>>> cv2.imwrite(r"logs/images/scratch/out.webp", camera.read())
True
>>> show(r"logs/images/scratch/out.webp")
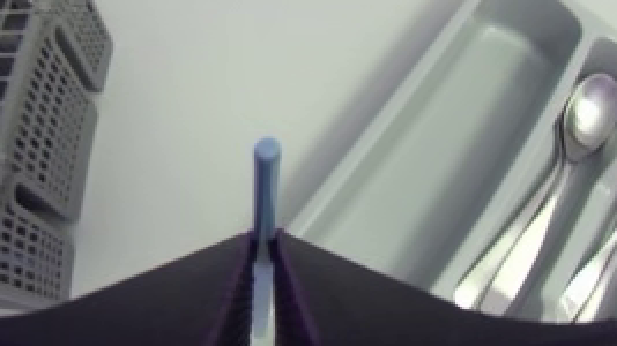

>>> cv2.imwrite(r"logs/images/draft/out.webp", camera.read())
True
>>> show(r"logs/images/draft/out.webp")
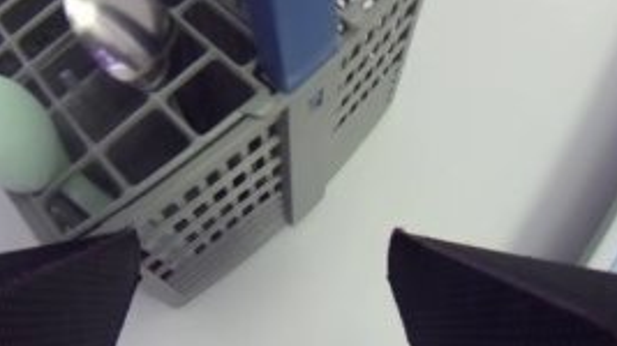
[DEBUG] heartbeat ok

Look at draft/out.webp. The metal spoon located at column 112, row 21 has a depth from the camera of 10.9 cm.
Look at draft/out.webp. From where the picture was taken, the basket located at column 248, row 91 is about 12.4 cm away.
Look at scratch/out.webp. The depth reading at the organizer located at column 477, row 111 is 36.3 cm.
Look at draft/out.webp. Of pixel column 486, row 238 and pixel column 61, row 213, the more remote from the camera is pixel column 486, row 238.
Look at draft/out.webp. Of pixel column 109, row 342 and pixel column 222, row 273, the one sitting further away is pixel column 222, row 273.
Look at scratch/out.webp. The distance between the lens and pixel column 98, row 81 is 34.5 cm.
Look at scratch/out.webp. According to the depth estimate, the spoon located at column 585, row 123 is 33.9 cm from the camera.
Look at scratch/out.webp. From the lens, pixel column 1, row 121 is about 22.1 cm away.
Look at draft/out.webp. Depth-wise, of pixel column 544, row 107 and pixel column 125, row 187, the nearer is pixel column 125, row 187.
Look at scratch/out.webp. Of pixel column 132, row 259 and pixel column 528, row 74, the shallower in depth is pixel column 132, row 259.
